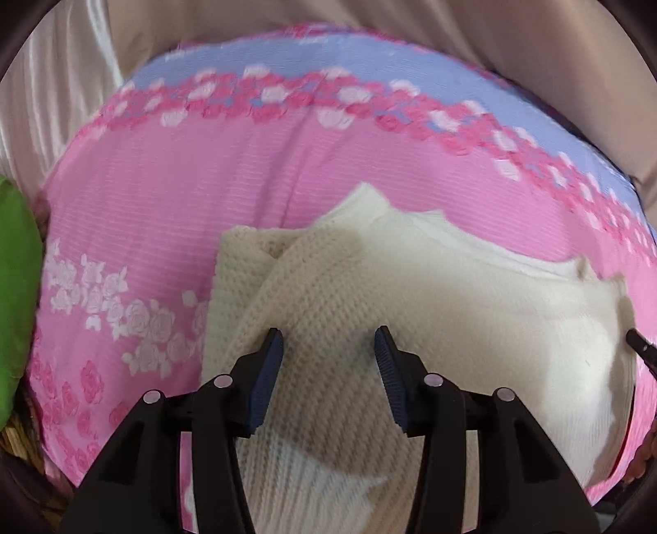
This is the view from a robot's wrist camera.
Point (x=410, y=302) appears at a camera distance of 0.132 m.
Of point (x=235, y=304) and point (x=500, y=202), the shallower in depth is point (x=235, y=304).
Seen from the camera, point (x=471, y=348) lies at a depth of 0.124 m.
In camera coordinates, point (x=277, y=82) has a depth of 0.234 m.
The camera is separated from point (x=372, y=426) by 0.102 m.
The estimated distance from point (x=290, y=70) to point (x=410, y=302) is 0.306 m.
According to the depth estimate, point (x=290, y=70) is 0.246 m from the camera.
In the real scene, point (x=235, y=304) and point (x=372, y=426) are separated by 0.091 m, point to point.
